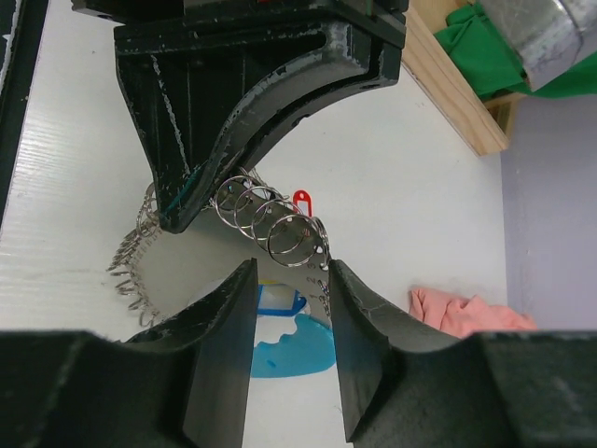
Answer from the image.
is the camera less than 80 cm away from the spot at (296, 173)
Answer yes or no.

Yes

